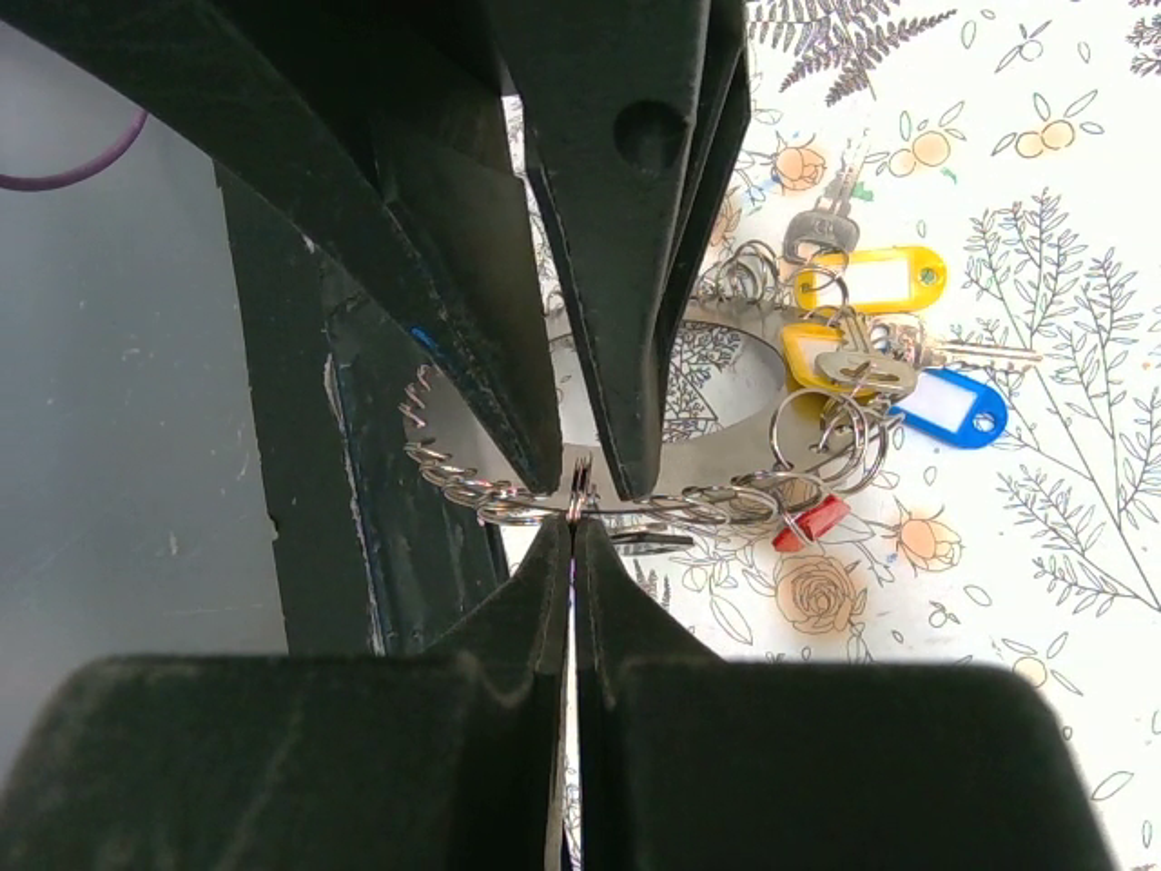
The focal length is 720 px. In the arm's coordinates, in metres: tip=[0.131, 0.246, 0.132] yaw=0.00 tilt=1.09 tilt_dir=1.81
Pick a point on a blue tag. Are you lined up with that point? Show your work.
Blue tag: pixel (956, 411)
Going straight down, the gripper lands at: (714, 548)
Gap right in the picture ≈ 0.081 m
Gap up in the picture ≈ 0.043 m
Picture right, in the arm's axes = (cos(yaw), sin(yaw)) = (cos(0.00), sin(0.00)) = (1.000, 0.000)
Picture up, in the arm's axes = (-sin(yaw), cos(yaw)) = (0.000, 1.000)
Move = gap right × picture right + gap up × picture up = 0.081 × (1.000, 0.000) + 0.043 × (0.000, 1.000) = (0.081, 0.043) m
Goal = tip + move = (0.131, 0.246) + (0.081, 0.043) = (0.212, 0.289) m
Length of the move = √(0.081² + 0.043²) = 0.092 m
Lined up (within 0.02 m)? 0.092 ≥ 0.02, so no
